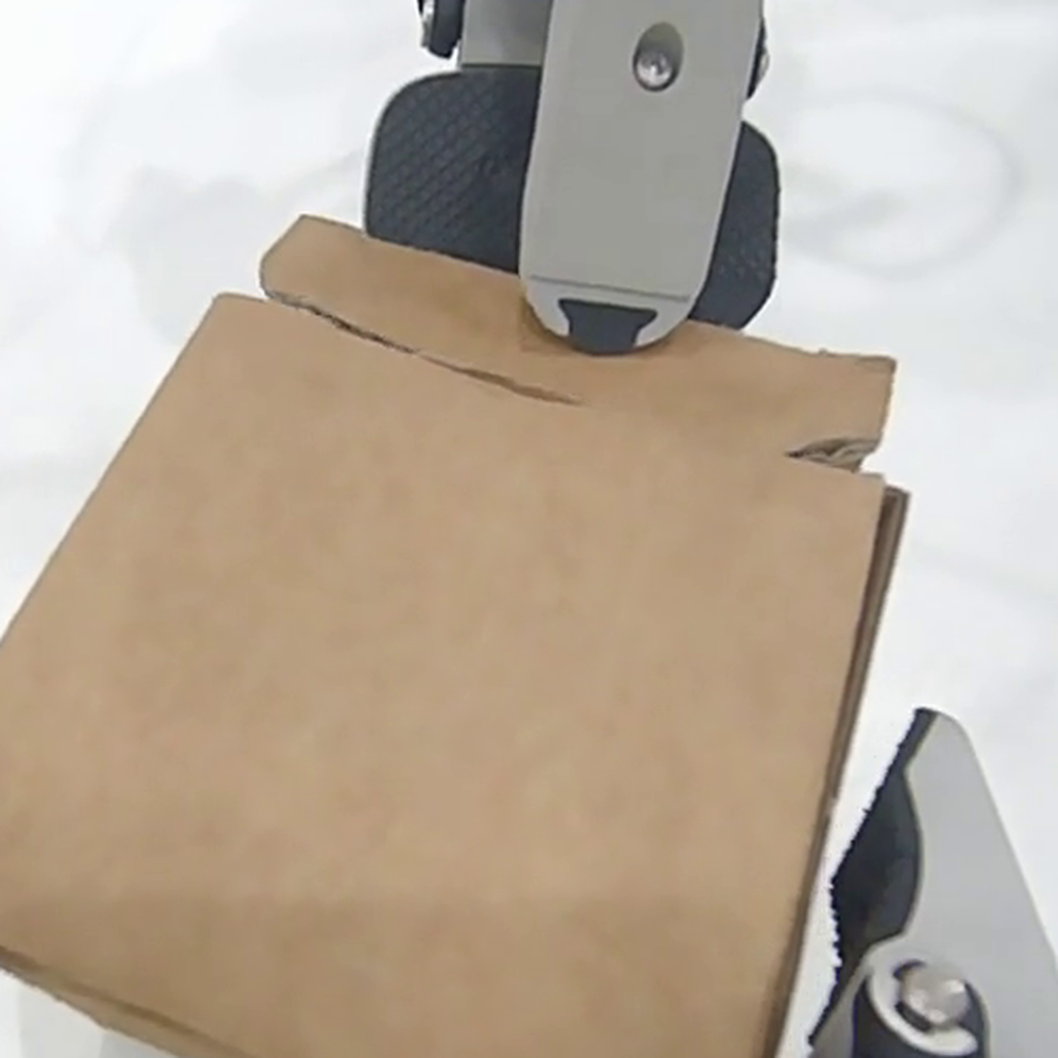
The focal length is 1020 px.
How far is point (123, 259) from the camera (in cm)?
24.2
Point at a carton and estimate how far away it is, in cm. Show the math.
Location: (411, 741)
Edges: (15, 614), (830, 816)
Span in pixels = √((830 - 15)² + (816 - 614)²) = 840 px
Real span ≈ 8.2 cm
Distance from the camera = focal length × real span / span in pixels = 1020 × 8.2 / 840 = 10.0 cm
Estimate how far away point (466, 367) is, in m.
0.120
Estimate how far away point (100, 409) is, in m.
0.221
